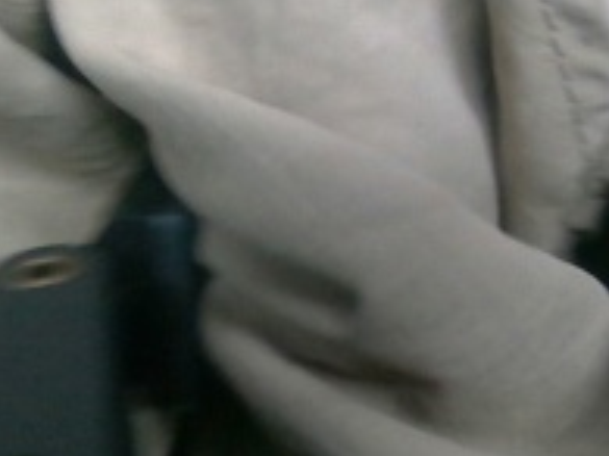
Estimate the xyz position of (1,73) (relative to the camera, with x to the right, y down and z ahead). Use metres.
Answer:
(-0.040, -0.021, 0.095)

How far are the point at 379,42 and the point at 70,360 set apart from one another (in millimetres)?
49

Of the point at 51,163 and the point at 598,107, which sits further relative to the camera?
the point at 51,163

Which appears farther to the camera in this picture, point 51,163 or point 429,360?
point 51,163

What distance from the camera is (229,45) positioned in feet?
0.28

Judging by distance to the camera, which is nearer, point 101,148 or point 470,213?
point 470,213

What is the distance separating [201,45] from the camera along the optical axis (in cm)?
8.5

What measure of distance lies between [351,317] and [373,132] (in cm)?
2.2

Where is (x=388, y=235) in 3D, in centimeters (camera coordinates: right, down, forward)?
(1.0, 0.1, 7.6)

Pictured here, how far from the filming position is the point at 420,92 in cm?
8.1

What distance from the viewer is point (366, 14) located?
0.267 feet

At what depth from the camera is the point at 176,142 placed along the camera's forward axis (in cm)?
8.2

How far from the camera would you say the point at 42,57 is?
0.317ft

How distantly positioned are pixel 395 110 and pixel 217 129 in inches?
0.83

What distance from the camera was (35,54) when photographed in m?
0.10

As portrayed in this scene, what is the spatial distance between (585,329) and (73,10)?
0.07 m

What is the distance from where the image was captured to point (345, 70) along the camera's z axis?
0.08 metres

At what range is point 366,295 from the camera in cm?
7.7

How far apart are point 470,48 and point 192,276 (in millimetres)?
45

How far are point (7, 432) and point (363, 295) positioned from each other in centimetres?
3.7

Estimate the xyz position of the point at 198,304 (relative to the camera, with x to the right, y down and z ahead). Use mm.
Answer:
(-13, 9, 86)
